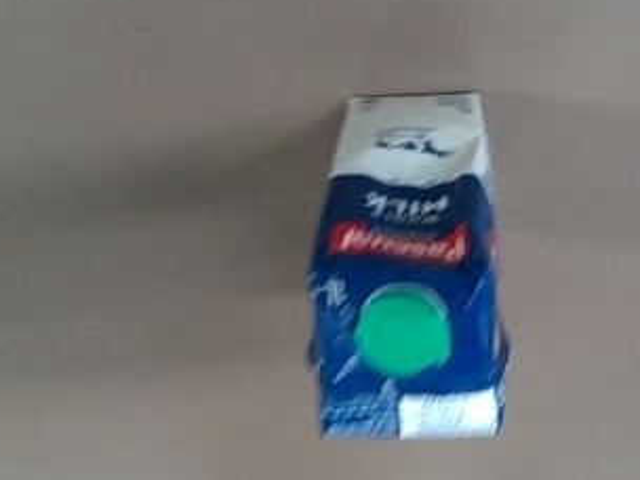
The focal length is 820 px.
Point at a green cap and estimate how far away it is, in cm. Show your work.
Position in the image: (401, 335)
Endpoints: (356, 342), (448, 319)
Span in the image = sqrt((448 - 356)**2 + (342 - 319)**2) = 95 px
Actual span ~ 3.5 cm
Distance from the camera = focal length * actual span / span in the image = 820 * 3.5 / 95 = 30.2 cm
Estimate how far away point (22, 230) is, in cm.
51.1
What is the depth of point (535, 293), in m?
0.527
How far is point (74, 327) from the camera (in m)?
0.542
